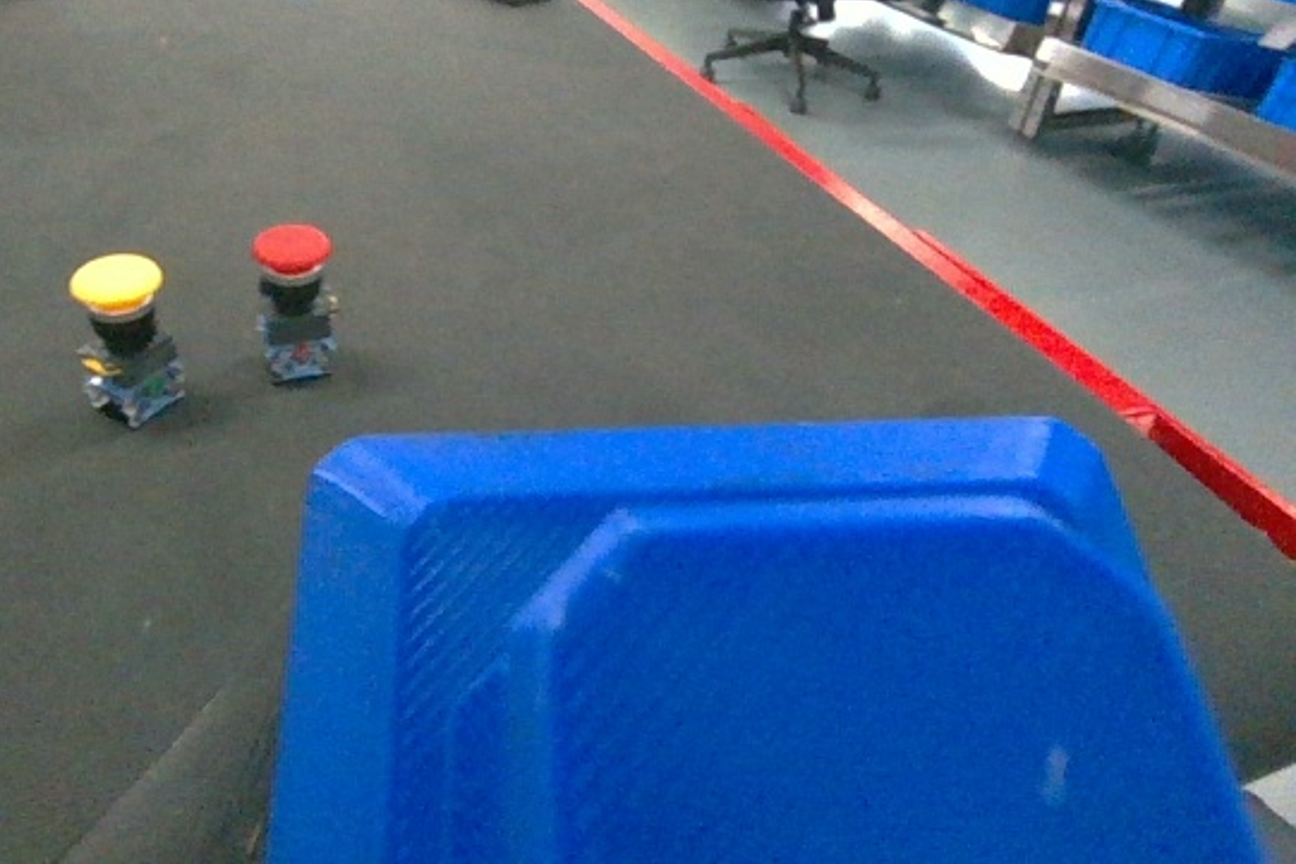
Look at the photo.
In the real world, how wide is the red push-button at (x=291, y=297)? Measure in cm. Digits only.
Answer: 3.7
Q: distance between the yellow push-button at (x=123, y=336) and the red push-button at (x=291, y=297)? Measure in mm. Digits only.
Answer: 81
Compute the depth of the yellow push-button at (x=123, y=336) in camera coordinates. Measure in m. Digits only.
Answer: 0.453
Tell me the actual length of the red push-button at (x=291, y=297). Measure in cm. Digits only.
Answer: 8.6
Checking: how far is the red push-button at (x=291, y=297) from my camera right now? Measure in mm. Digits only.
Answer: 492
